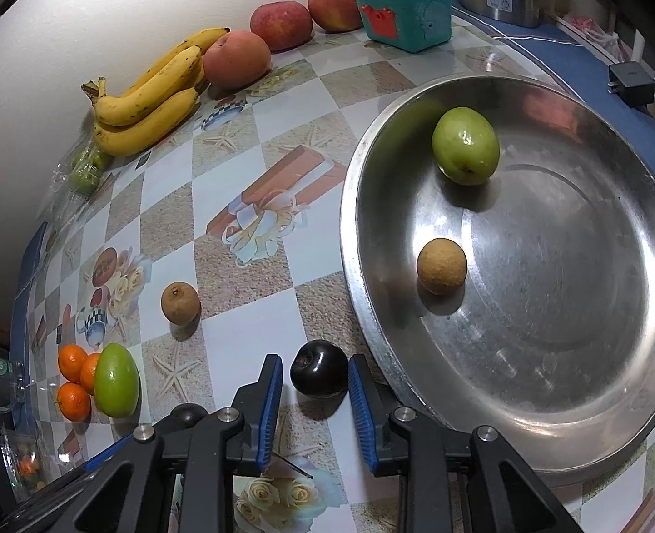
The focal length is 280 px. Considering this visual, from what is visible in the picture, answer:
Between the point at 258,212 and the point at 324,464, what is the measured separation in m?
0.15

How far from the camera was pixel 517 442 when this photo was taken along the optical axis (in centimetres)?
8.3

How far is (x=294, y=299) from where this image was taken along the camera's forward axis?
0.488 feet

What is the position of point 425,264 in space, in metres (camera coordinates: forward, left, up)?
(0.117, -0.043, 0.001)

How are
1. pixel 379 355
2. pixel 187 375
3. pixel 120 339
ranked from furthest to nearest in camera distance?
pixel 120 339, pixel 187 375, pixel 379 355

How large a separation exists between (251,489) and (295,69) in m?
0.34

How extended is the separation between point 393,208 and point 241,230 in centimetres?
9.5

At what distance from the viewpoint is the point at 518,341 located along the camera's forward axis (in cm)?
11.0

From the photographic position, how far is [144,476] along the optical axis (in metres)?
0.04

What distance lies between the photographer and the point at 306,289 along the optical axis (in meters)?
0.15

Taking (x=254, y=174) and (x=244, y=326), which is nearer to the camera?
(x=244, y=326)

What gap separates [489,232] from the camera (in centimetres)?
13.2

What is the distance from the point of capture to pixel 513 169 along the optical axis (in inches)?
5.48

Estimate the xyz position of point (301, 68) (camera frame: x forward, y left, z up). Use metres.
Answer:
(0.227, 0.022, 0.198)

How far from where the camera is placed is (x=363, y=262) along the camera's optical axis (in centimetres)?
11.5

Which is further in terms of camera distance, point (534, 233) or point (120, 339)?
point (120, 339)

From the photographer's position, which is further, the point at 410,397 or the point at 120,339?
the point at 120,339

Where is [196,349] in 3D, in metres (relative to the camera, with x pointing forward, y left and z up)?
(0.156, 0.082, -0.051)

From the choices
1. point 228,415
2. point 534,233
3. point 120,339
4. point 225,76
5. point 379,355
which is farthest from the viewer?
point 225,76

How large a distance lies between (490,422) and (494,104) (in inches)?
7.35

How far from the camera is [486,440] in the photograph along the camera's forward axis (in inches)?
2.36

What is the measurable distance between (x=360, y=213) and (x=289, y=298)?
0.06 meters

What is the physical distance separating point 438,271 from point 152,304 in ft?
0.63
